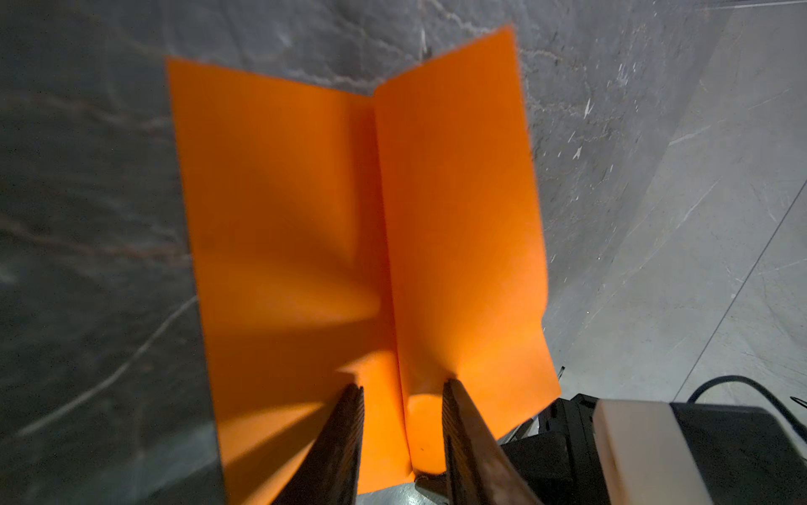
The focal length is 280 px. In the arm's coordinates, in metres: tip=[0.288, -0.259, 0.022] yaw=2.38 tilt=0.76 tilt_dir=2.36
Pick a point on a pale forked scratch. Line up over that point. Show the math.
Pale forked scratch: at (68, 407)
Where the gripper would land: (382, 383)
Error right in the picture ≈ -0.060 m
Error up in the picture ≈ 0.047 m (measured parallel to the ground, though from here the point appears below the landing spot)
Picture right, in the arm's axes = (cos(yaw), sin(yaw)) = (cos(2.38), sin(2.38)) = (-0.724, 0.690)
Picture up, in the arm's axes = (-sin(yaw), cos(yaw)) = (-0.690, -0.724)
Move = error right * picture right + error up * picture up = -0.060 * (-0.724, 0.690) + 0.047 * (-0.690, -0.724) = (0.011, -0.075) m
Target = tip + move = (0.288, -0.259) + (0.011, -0.075) = (0.299, -0.334) m
Length of the move = sqrt(0.011^2 + (-0.075)^2) = 0.076 m
Lined up before moving (within 0.02 m)? 0.076 >= 0.02, so no
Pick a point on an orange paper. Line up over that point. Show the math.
Orange paper: at (368, 243)
Where the gripper would land: (382, 383)
Error right in the picture ≈ -0.002 m
Error up in the picture ≈ 0.054 m
Picture right, in the arm's axes = (cos(yaw), sin(yaw)) = (cos(2.38), sin(2.38)) = (-0.724, 0.690)
Picture up, in the arm's axes = (-sin(yaw), cos(yaw)) = (-0.690, -0.724)
Move = error right * picture right + error up * picture up = -0.002 * (-0.724, 0.690) + 0.054 * (-0.690, -0.724) = (-0.036, -0.040) m
Target = tip + move = (0.288, -0.259) + (-0.036, -0.040) = (0.252, -0.299) m
Length of the move = sqrt((-0.036)^2 + (-0.040)^2) = 0.054 m
Lined up before moving (within 0.02 m)? 0.054 >= 0.02, so no
